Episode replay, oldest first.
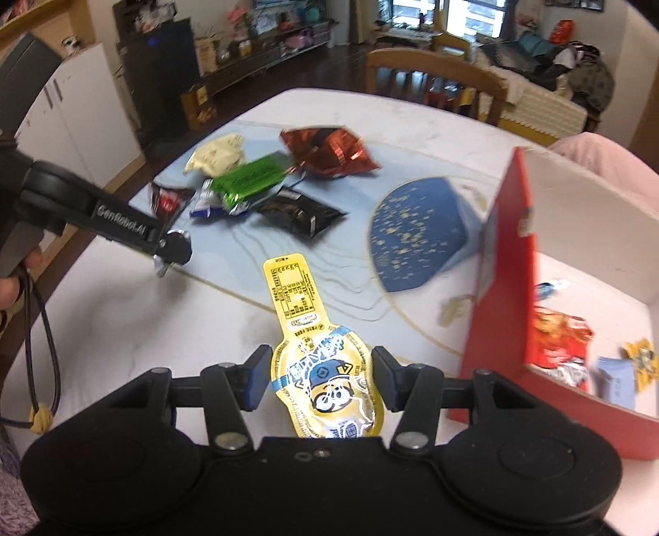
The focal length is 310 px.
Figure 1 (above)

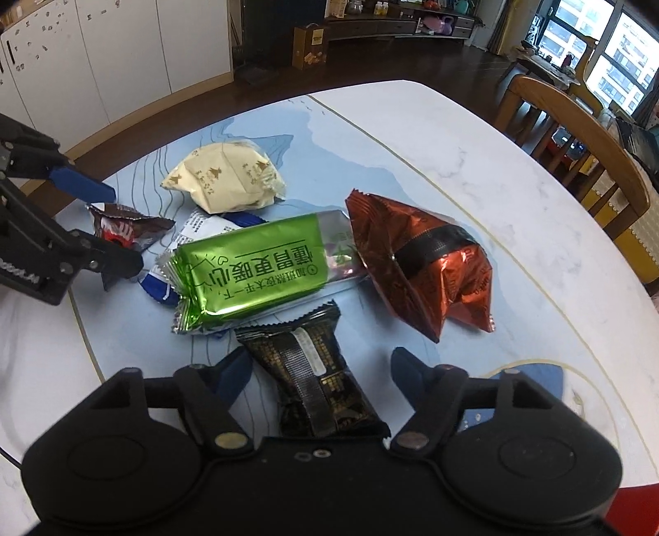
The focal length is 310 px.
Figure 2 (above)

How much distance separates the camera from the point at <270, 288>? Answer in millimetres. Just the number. 153
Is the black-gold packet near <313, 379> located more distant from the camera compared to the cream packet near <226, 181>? Nope
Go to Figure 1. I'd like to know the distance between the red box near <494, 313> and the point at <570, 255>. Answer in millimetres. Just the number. 184
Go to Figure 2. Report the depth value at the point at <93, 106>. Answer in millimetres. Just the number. 1079
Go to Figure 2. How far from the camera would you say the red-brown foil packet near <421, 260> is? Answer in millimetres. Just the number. 140
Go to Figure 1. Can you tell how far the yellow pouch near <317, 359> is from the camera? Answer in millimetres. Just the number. 144
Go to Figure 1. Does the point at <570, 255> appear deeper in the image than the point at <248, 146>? Nope
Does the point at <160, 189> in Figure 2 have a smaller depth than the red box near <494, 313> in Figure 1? Nope
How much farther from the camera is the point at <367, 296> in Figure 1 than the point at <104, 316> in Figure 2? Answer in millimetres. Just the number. 92
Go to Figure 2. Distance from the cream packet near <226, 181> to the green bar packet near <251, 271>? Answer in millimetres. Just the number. 57
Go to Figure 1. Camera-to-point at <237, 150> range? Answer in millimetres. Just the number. 314
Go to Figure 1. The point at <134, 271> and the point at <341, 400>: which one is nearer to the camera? point at <341, 400>
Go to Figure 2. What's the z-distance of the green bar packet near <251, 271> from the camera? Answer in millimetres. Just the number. 152
